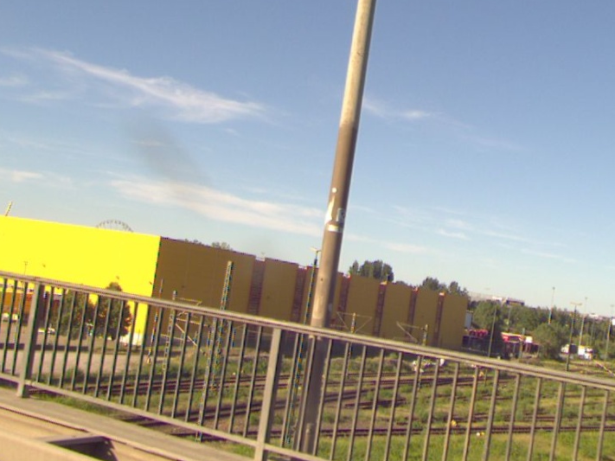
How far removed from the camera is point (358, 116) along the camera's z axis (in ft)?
20.6

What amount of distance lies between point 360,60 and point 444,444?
191 ft

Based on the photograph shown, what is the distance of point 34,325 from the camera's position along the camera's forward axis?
7.32 m

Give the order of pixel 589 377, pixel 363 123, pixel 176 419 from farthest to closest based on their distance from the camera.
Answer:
pixel 176 419 → pixel 363 123 → pixel 589 377

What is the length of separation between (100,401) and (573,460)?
3548cm

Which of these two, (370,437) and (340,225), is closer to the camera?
(340,225)

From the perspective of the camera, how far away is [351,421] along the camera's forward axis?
2776 inches

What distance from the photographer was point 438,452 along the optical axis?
188 feet

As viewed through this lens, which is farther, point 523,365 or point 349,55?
point 349,55

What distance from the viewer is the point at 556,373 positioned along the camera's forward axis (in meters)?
4.92

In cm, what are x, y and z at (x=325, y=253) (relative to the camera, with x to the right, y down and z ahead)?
(14, 17, 624)

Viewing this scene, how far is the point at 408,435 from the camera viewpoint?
6525cm

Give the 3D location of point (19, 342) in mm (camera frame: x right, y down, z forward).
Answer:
(-2453, 928, 7458)

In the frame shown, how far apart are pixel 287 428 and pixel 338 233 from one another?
48551mm

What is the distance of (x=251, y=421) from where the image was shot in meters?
61.8

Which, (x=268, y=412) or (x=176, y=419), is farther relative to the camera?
(x=268, y=412)

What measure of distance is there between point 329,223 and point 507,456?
59.4 meters

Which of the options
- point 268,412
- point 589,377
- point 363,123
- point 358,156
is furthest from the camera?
point 268,412

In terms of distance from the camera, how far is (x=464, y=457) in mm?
58126

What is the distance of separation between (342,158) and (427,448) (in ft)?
179

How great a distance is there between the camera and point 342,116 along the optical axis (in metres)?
6.20

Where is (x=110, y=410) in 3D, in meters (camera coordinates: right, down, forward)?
(-13.15, 11.69, 58.06)

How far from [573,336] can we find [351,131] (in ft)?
248
